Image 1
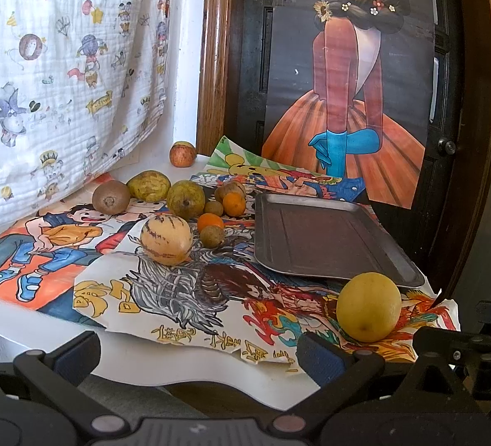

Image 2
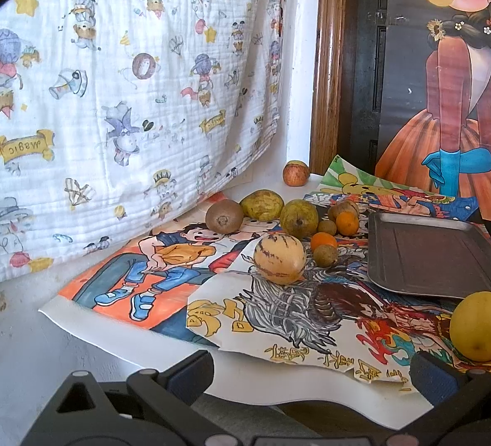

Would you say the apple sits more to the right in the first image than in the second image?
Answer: no
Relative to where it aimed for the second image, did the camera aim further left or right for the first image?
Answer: right
